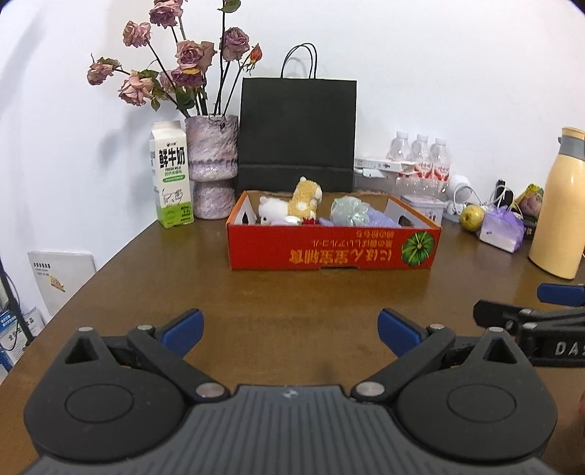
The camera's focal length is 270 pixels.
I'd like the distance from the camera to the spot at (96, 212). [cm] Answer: 70.2 cm
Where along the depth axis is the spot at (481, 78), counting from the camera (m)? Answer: 0.565 m
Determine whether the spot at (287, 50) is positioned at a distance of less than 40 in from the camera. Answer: yes
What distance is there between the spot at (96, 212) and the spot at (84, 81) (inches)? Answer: 17.0 in
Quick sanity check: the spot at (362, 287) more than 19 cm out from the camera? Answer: yes
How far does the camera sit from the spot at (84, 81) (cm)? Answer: 53.8 cm
